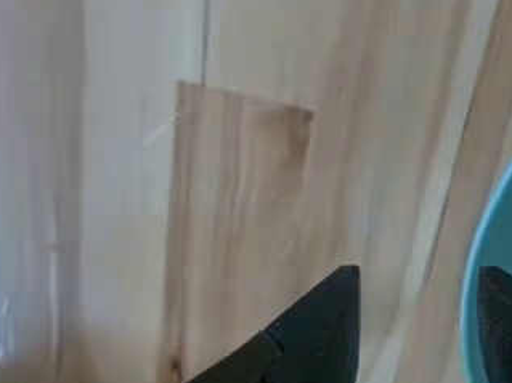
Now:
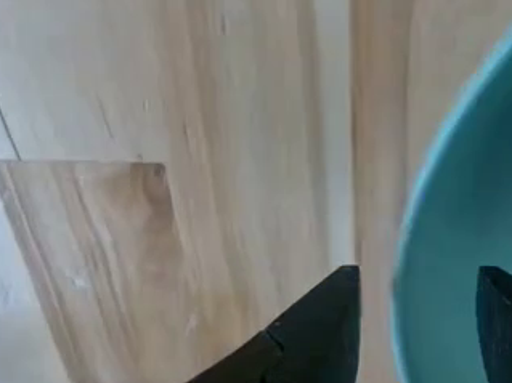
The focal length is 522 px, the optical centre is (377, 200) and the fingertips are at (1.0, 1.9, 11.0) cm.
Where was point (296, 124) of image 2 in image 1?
[424, 105]
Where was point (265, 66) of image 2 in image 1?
[415, 56]
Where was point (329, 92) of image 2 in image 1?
[457, 86]
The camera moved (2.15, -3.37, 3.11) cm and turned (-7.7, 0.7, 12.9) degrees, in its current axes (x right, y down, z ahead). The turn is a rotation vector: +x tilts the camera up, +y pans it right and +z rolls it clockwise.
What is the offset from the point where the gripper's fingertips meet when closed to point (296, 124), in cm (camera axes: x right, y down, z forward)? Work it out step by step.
In image 1: (424, 105)
Lens distortion: small
Corrected for the turn = (424, 105) rotated by (7.7, -0.7, -12.9) degrees = (388, 23)
Parallax in y = 23 - 124 = -101 px
Pixels from centre = 23 - 200 = -177 px
Depth = (focal length · move down - pixels from centre · move ahead) / parallax = (522 · (-3.37) - (-177) · 3.11) / (-101) = (-1759.14 - (-550.47)) / (-101) = -1208.67 / (-101) = 12.0 cm
Right of the camera = (x - centre x) · depth / focal length = (296 - 377) · 12.0 / 522 = -1.9 cm
Down from the camera = (y - centre y) · depth / focal length = (124 - 200) · 12.0 / 522 = -1.7 cm
From the fingertips = (right, down, depth) - fingertips = (-1.9, -1.7, 12.0) - (1.0, 1.9, 11.0) = (-2.9, -3.6, 1.0) cm
Is that point where the fingertips would close? no
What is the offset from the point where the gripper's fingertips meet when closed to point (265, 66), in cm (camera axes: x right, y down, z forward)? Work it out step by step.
In image 1: (415, 56)
Lens distortion: small
Corrected for the turn = (415, 56) rotated by (7.7, -0.7, -12.9) degrees = (368, -27)
Parallax in x = 368 - 265 = 103 px
Pixels from centre = 368 - 377 = -9 px
Depth = (focal length · move right - pixels from centre · move ahead) / parallax = (522 · 2.15 - (-9) · 3.11) / 103 = (1122.3 - (-27.99)) / 103 = 1150.29 / 103 = 11.2 cm
Right of the camera = (x - centre x) · depth / focal length = (265 - 377) · 11.2 / 522 = -2.4 cm
Down from the camera = (y - centre y) · depth / focal length = (66 - 200) · 11.2 / 522 = -2.9 cm
From the fingertips = (right, down, depth) - fingertips = (-2.4, -2.9, 11.2) - (1.0, 1.9, 11.0) = (-3.4, -4.8, 0.2) cm
Is that point where the fingertips would close? no
